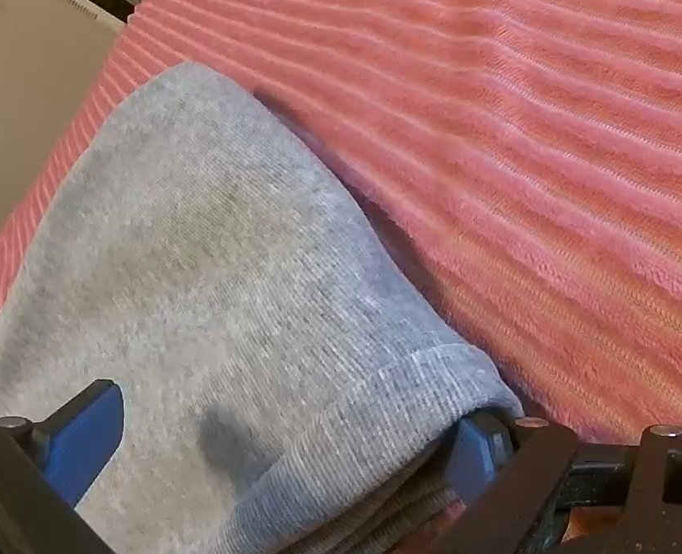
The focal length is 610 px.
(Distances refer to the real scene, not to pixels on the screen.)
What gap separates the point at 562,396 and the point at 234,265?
96mm

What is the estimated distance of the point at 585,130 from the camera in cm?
16.2

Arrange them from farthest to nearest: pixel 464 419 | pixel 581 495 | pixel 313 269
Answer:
pixel 313 269 > pixel 464 419 > pixel 581 495

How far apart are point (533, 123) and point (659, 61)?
1.75 inches

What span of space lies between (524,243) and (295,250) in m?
0.06

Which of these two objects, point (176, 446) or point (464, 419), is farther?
point (176, 446)

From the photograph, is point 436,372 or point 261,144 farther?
point 261,144

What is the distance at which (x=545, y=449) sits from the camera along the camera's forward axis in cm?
8.9

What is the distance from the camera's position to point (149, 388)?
0.18 meters

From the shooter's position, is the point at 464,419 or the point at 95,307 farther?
the point at 95,307

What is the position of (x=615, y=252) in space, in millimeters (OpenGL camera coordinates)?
(67, 5, -138)

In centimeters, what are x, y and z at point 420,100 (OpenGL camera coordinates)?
(3.1, 6.6, -22.2)

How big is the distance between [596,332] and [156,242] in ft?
0.47

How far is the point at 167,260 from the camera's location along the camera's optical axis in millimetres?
196

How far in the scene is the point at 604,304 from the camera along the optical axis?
13.5 centimetres

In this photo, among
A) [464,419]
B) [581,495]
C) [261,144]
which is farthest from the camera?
[261,144]

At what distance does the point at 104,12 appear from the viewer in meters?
1.44

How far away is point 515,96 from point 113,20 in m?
1.57

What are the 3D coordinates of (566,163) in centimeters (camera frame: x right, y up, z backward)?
(6.3, 3.1, -16.2)

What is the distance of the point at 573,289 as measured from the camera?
14.3 centimetres

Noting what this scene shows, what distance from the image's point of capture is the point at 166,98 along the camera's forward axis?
25.9 centimetres

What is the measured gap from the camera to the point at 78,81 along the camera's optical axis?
1762mm

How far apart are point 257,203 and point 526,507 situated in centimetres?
12.6
